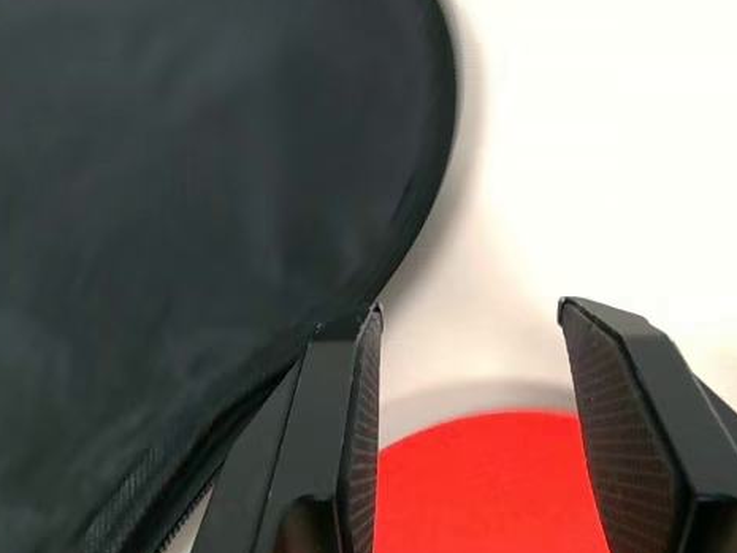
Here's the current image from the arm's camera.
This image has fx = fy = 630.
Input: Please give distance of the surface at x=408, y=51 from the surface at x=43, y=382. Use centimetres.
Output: 13.9
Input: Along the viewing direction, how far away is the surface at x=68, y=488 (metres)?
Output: 0.153
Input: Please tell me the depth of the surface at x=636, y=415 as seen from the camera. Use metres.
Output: 0.069
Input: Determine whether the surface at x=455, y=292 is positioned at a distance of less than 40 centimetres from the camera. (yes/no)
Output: yes
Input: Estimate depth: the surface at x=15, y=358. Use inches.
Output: 6.4
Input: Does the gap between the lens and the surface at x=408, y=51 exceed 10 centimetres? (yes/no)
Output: yes
